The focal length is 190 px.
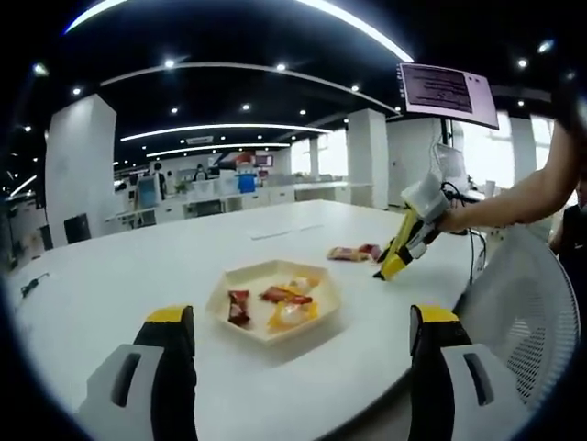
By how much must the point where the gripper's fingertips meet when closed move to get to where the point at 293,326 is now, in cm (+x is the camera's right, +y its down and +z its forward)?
(-0.8, 8.1, 9.8)

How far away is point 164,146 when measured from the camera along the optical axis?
4797 mm

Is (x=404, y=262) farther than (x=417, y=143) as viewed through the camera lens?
No

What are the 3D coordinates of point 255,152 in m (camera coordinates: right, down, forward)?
(-1.412, -2.159, 5.603)

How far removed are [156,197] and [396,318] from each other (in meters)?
2.51

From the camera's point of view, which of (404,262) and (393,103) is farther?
(393,103)

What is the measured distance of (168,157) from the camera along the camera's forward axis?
195.49 inches

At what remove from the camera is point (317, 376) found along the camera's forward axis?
165mm

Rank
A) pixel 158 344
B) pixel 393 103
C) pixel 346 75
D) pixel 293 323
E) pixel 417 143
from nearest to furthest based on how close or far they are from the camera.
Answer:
1. pixel 158 344
2. pixel 293 323
3. pixel 346 75
4. pixel 393 103
5. pixel 417 143

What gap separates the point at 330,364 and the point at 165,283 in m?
0.38

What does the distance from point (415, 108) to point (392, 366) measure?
1.04m

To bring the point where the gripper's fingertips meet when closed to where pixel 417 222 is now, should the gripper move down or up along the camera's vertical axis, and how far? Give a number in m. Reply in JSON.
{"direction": "up", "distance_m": 0.051}

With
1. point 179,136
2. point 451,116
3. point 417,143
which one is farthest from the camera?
point 179,136

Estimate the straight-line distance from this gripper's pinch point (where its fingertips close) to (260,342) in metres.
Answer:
0.13

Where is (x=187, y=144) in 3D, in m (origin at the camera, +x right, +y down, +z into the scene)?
(-3.677, -2.534, 5.133)

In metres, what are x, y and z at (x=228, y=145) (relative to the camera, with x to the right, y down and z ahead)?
(-2.283, -2.441, 5.484)

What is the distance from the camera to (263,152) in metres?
5.62

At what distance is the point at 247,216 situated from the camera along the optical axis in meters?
1.03

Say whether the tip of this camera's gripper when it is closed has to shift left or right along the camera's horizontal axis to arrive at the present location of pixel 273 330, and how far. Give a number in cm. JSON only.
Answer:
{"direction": "left", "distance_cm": 3.4}

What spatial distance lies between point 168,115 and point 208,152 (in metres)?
2.40

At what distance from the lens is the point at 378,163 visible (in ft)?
12.97

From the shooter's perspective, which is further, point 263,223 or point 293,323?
point 263,223

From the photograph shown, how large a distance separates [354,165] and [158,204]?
13.098 feet

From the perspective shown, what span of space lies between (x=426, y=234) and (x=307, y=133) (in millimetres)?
5673

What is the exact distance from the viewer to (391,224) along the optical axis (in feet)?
2.42

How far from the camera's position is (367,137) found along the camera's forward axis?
12.516ft

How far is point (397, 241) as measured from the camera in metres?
0.35
